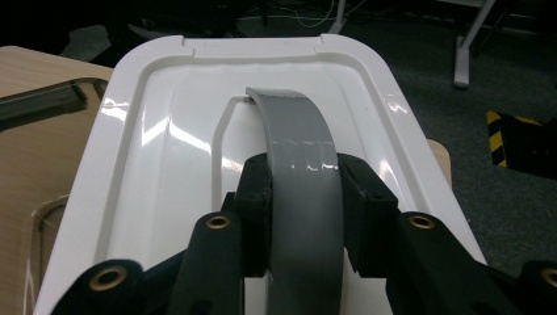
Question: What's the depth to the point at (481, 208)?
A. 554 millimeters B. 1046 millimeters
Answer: B

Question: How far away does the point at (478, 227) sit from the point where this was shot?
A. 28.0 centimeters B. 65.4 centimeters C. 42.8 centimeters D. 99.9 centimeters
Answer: D

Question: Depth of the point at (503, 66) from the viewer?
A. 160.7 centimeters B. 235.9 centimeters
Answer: A

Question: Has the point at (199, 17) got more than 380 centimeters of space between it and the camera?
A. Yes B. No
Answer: B

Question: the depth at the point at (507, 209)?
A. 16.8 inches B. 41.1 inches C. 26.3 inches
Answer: B

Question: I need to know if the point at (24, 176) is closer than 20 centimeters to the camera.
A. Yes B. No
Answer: B

